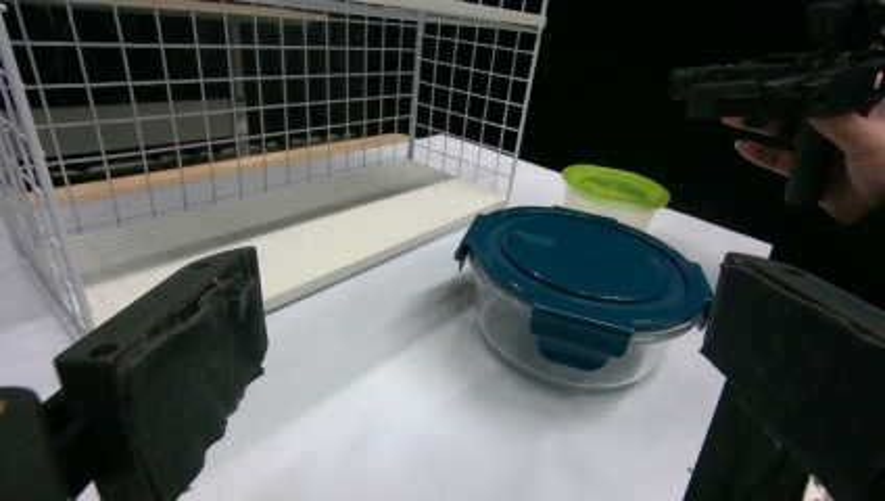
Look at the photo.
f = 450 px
I need the width of the dark blue clip lid at (x=583, y=291). Report lengths in inches. Round it. Roughly 5 inches.
Which is nearer to us in this shot, the dark blue clip lid at (x=583, y=291) or the yellow-green lid at (x=614, y=193)? The dark blue clip lid.
